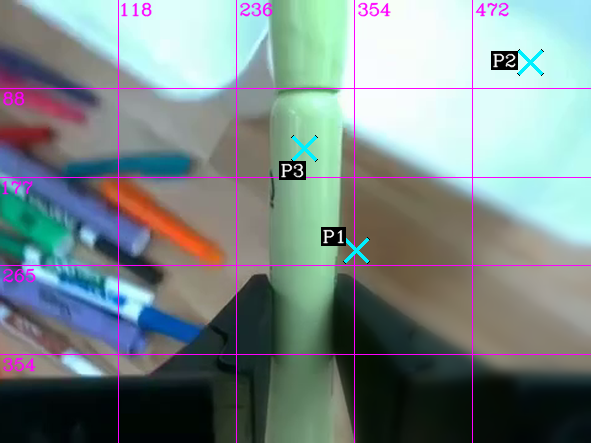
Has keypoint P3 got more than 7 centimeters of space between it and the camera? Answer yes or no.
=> Yes.
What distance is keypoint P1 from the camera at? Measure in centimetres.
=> 21.8 centimeters.
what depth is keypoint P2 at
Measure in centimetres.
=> 19.8 centimeters.
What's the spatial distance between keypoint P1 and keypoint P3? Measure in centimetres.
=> 13.7 centimeters.
